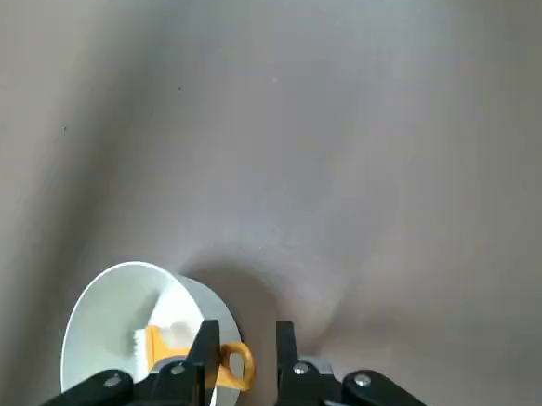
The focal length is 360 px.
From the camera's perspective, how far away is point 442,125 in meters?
0.184

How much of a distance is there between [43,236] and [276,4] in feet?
0.924

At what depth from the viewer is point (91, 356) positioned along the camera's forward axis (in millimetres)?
225

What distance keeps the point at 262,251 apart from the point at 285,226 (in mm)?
21

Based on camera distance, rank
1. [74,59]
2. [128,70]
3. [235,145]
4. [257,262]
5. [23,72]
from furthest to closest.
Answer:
[23,72], [74,59], [128,70], [235,145], [257,262]

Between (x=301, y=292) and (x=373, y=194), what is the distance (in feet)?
0.220

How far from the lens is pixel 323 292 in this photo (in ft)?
0.646

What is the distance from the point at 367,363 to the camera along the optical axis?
180 millimetres

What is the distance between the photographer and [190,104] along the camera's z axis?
268 mm

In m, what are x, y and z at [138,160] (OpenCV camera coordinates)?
(-0.105, -0.034, 0.283)

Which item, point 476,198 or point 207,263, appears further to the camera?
point 207,263

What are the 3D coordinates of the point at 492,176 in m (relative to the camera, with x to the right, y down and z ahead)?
(0.104, -0.012, 0.170)

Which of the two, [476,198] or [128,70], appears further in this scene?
[128,70]

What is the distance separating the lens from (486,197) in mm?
169

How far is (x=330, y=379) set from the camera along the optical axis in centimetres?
10.9

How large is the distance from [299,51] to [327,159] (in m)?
0.076

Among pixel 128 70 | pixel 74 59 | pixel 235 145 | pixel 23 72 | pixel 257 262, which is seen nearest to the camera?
pixel 257 262

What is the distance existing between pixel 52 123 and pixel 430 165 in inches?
13.54

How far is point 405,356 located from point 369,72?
153mm

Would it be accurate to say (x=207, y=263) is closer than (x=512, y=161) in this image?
No

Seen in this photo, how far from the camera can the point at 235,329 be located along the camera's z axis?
0.206 m

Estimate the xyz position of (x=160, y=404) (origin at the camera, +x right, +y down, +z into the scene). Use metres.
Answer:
(-0.026, 0.048, 0.083)

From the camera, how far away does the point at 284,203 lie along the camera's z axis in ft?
0.713
